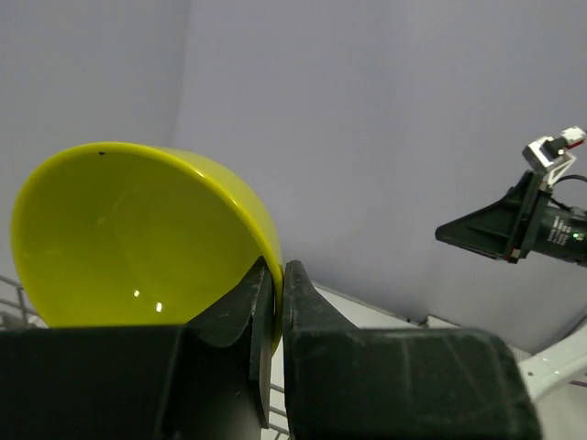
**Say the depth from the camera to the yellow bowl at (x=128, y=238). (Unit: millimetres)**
177 mm

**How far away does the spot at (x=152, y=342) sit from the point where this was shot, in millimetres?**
34 mm

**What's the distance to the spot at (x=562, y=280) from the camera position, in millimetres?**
770 mm

